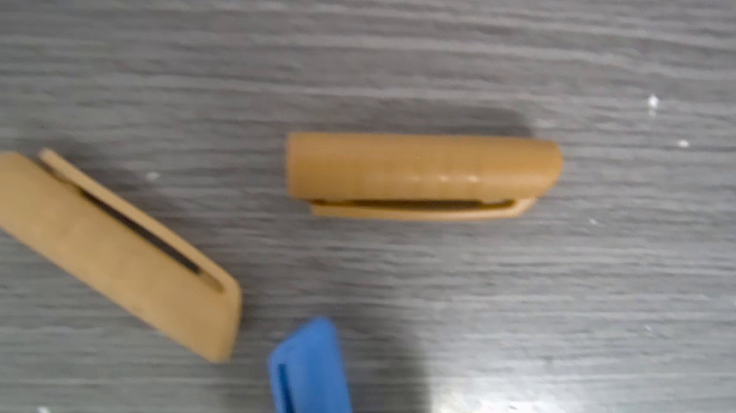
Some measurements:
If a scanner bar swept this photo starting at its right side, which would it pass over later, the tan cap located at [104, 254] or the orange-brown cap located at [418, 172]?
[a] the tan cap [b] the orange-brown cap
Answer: [a]
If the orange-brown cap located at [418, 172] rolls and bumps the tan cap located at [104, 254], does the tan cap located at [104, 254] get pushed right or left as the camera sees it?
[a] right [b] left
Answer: [b]
